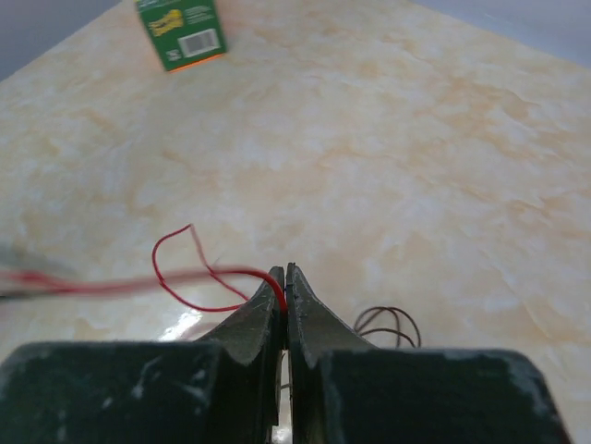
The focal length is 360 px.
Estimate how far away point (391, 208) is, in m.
0.287
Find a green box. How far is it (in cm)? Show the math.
Pixel: (183, 28)
Edge pixels: (150, 36), (217, 16)
Apparent span = sqrt((217 - 150)^2 + (36 - 16)^2) = 70 px
True span: about 6.8 cm
Depth = focal length * true span / apparent span = 360 * 6.8 / 70 = 35.0 cm
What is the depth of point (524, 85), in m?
0.332
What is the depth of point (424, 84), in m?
0.344
